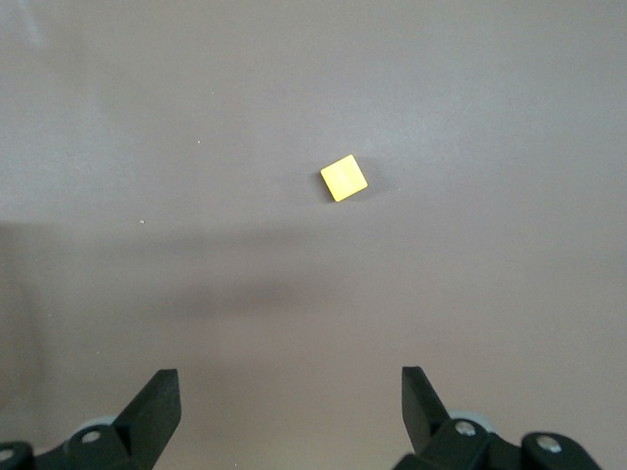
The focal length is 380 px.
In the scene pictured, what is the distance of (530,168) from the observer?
556 millimetres

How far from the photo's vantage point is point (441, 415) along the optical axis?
0.377 feet

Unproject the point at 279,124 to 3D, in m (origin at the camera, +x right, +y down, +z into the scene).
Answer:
(-0.054, -0.165, 0.561)

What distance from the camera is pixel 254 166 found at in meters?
0.572

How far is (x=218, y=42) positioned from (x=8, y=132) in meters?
0.355

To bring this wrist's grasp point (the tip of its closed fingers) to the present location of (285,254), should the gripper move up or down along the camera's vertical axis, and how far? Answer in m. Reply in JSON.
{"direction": "up", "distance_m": 0.032}

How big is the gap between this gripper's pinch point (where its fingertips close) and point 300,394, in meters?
0.504

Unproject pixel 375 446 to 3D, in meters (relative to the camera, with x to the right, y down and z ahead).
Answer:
(0.101, 0.354, 0.635)

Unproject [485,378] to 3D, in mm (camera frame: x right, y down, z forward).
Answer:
(274, 230, 609)

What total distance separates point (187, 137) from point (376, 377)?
1.576 feet

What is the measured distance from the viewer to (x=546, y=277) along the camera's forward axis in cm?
58.0

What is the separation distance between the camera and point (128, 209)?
0.589 meters

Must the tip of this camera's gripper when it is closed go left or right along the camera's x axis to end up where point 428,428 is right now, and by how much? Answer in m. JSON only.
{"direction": "right", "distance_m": 0.045}

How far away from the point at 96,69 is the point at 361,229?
0.462 m

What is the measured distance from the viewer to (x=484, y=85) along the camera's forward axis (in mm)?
541

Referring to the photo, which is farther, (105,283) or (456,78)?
(105,283)

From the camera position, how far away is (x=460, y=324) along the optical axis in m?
0.597

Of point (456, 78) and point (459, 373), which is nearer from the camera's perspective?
point (456, 78)

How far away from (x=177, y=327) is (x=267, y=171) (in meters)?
0.292

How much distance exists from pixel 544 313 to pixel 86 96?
777 mm

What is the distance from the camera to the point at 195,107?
1.842 feet

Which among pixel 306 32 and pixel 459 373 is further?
pixel 459 373

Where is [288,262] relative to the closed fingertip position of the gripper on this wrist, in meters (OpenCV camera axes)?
(-0.032, -0.019, 0.429)

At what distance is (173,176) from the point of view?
57.9cm

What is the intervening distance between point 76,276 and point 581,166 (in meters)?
0.797
